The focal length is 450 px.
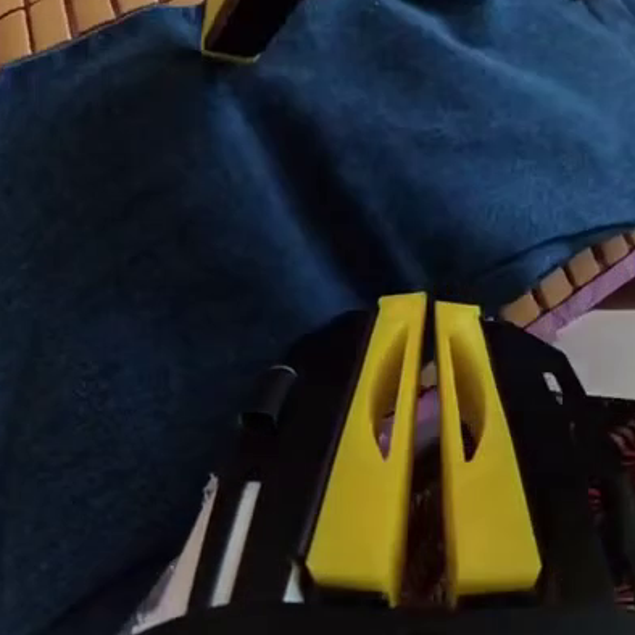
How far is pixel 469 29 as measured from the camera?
223mm

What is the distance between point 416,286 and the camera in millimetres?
188

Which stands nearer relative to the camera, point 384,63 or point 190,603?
point 190,603

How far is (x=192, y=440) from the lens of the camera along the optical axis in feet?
0.584

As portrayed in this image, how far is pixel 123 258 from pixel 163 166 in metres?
0.044

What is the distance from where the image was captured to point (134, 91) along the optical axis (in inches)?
7.98

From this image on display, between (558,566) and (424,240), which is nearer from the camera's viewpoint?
(558,566)

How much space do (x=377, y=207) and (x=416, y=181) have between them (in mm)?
22

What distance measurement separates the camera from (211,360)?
0.605 feet

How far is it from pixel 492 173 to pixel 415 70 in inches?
2.77

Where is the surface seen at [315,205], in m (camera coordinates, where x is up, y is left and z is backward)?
(0.049, 0.002, -0.198)

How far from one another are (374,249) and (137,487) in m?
0.138

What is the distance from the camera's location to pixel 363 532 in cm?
6.7

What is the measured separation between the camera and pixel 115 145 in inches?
7.78

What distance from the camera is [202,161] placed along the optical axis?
0.646ft

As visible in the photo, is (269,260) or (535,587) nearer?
(535,587)

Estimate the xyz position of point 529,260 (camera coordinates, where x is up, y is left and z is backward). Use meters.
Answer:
(0.026, -0.095, -0.188)

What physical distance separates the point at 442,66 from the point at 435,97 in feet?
0.074

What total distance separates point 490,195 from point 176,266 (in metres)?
0.142

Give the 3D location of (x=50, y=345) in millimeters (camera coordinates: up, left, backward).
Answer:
(-12, 115, -182)

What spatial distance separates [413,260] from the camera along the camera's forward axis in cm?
19.1
